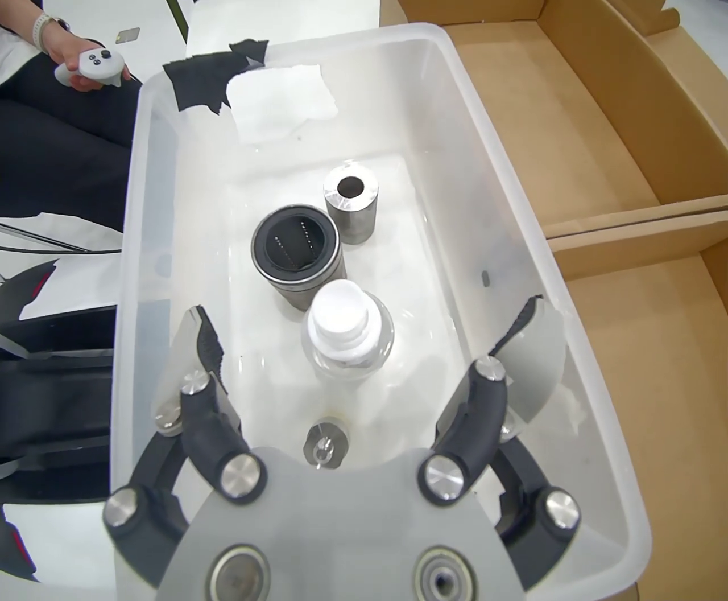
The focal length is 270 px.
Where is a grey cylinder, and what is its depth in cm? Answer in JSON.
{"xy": [297, 253], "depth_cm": 19.5}
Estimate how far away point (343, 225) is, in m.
0.20
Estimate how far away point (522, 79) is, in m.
0.28
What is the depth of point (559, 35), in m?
0.28
